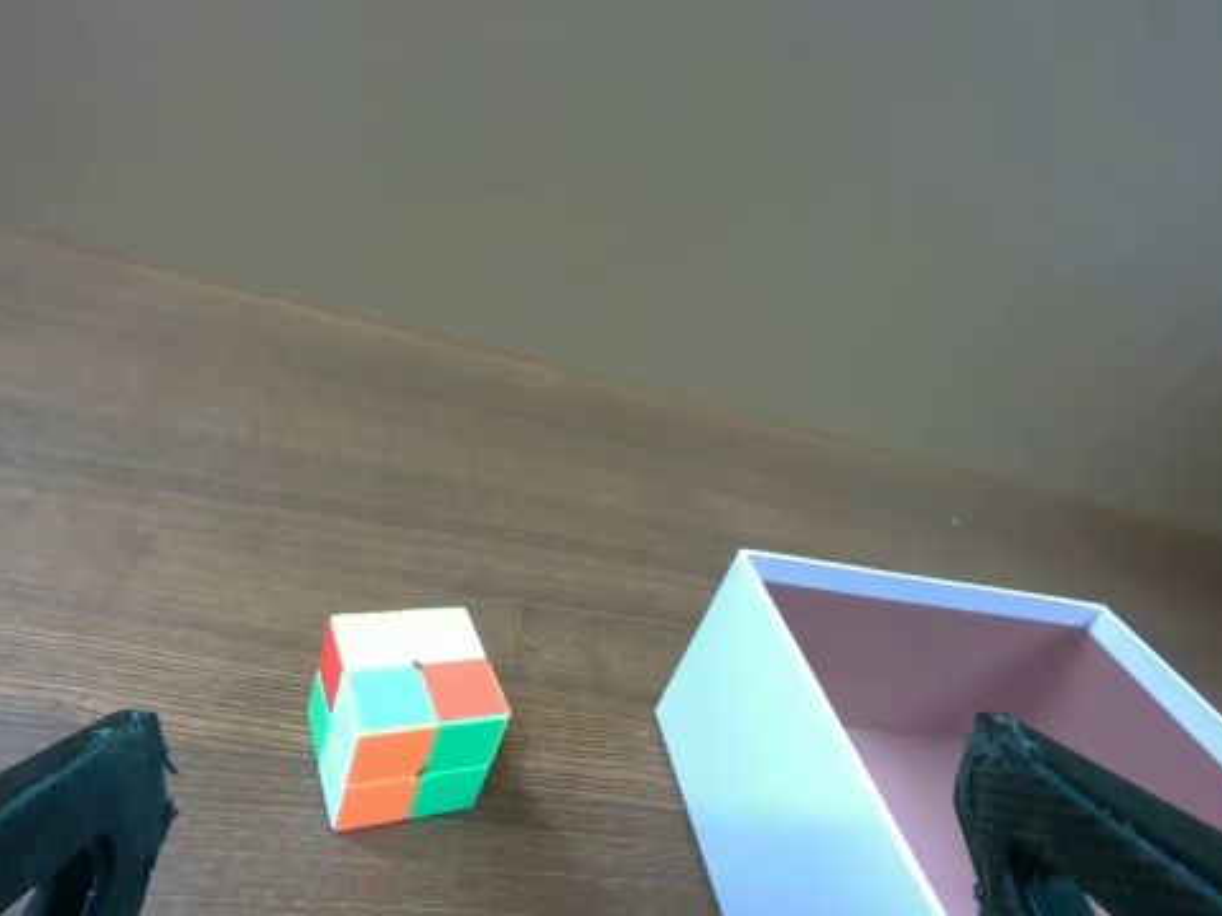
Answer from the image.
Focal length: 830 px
**Question:** Does the colour cube located at (408, 708) need moving right or left to be centred horizontally in the frame?
A: left
B: right
**Answer:** B: right

**Question:** From this view, does the colour cube located at (408, 708) appear wider than 3.6 inches?
A: Yes
B: No
**Answer:** B: No

